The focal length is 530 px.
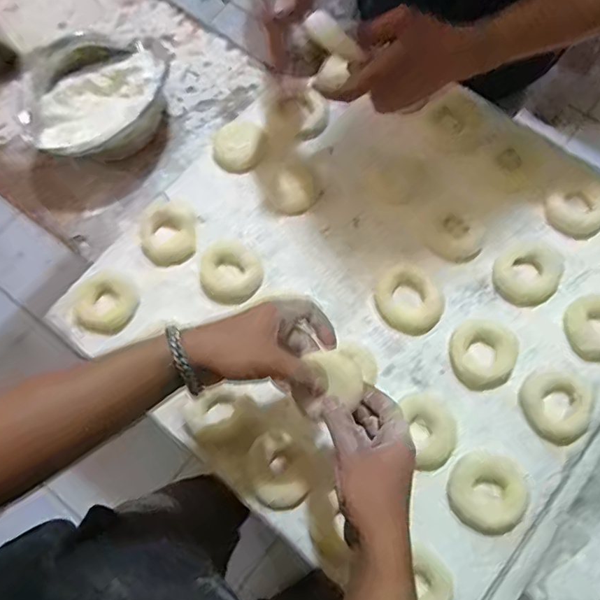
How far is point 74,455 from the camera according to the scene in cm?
42.0

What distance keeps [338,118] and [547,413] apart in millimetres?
445

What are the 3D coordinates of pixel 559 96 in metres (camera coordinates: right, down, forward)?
(0.775, -0.608, 1.583)

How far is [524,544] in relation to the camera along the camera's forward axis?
56.1cm

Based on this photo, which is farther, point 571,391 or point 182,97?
point 182,97

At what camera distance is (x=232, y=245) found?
668 millimetres

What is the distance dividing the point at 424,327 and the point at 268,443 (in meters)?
0.223

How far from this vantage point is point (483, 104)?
0.697 m

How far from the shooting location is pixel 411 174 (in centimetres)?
67.6

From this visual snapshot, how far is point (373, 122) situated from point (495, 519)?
497 mm

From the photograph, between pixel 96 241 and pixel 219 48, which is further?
pixel 219 48

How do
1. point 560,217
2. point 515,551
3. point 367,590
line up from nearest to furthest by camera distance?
point 367,590 → point 515,551 → point 560,217

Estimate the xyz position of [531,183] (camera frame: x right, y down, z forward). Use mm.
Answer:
(287, -144, 655)

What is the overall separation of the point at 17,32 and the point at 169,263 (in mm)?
517

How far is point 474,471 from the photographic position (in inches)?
21.93

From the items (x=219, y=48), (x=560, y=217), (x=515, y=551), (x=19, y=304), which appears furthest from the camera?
(x=19, y=304)

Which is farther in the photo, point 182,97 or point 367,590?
point 182,97

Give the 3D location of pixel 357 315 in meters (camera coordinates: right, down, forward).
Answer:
(0.068, 0.019, 0.629)

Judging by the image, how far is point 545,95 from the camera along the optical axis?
5.184 feet

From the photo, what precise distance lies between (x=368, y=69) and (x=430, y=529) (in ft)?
1.562

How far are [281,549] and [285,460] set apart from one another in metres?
0.880

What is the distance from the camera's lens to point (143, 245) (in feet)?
2.214

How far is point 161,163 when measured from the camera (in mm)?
769
